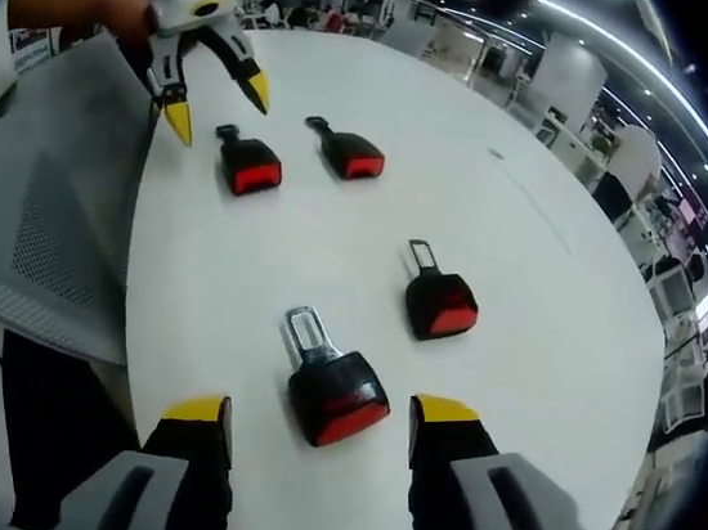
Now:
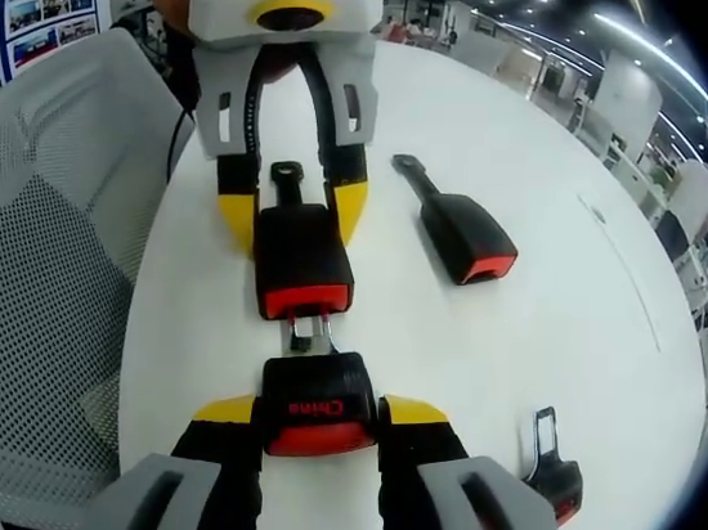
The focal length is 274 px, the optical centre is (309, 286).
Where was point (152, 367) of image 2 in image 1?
[151, 236]
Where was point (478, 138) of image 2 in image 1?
[380, 101]
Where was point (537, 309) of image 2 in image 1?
[414, 197]
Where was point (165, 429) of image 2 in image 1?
[161, 266]
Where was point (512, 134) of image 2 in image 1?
[416, 97]
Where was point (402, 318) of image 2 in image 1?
[306, 197]
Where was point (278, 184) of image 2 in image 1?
[223, 136]
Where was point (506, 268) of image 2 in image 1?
[379, 168]
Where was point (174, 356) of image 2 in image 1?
[166, 228]
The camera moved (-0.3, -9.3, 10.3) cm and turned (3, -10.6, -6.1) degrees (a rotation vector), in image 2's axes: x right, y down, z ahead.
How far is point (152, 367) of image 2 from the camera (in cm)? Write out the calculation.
In image 1: (151, 236)
Lens distortion: too large to triangulate
Depth by eye: about 13.7 cm
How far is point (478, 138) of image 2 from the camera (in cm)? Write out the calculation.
In image 1: (380, 101)
Lens distortion: too large to triangulate
Depth by eye: about 31.2 cm
